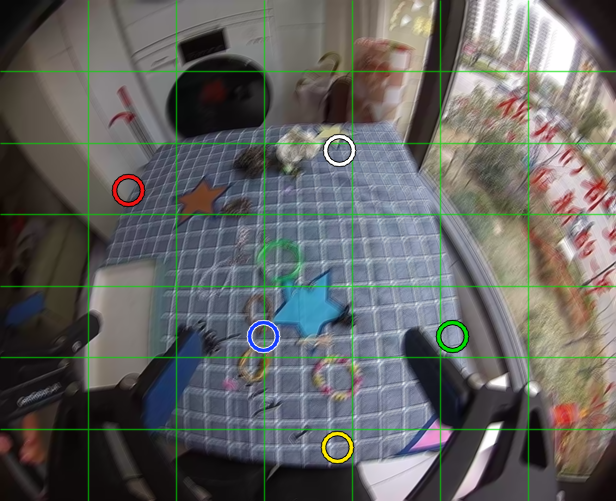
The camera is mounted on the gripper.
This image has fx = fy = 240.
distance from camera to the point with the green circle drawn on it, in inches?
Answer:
13.1
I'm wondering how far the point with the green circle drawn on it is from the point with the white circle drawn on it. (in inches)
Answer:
19.1
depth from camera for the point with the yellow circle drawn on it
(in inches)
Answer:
10.8
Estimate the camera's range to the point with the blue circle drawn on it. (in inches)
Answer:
14.1
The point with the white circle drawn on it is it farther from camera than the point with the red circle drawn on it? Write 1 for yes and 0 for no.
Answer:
0
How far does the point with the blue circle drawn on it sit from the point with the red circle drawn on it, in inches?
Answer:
42.3
